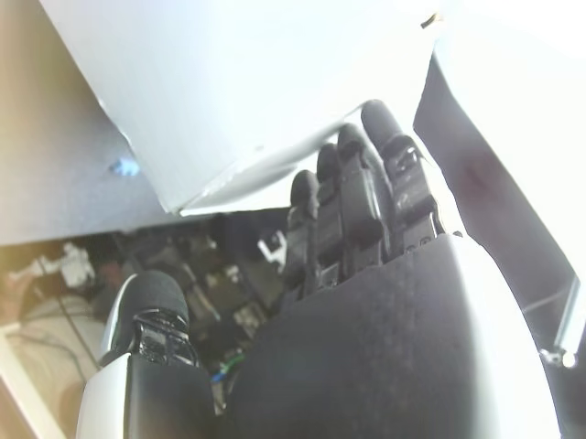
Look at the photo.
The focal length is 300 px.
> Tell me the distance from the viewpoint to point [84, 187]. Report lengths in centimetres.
approx. 37.1 centimetres
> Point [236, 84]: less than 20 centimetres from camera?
yes
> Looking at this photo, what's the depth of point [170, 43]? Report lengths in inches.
approx. 5.0 inches
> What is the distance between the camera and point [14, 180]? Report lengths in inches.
approx. 11.4 inches
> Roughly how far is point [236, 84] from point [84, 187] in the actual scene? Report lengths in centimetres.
approx. 35.5 centimetres
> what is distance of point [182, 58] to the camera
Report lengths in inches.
approx. 4.9 inches
